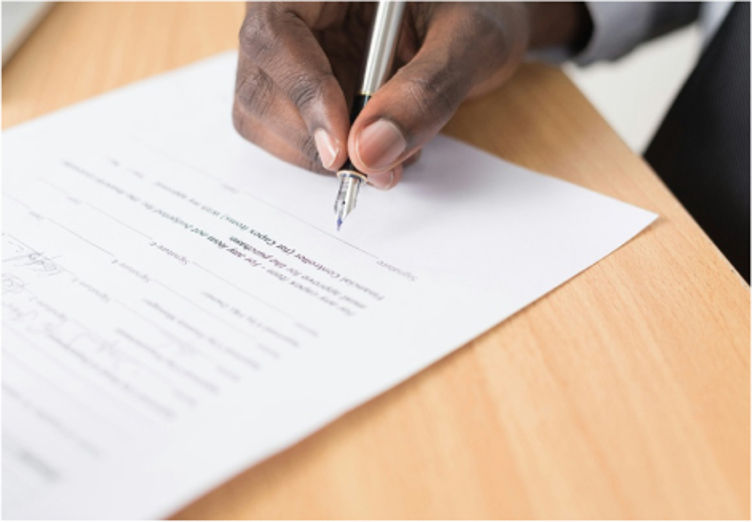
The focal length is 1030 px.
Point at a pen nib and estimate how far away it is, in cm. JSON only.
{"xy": [345, 197], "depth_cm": 37.5}
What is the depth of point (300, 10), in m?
0.424
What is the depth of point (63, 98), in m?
0.438
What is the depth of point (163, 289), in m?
0.338
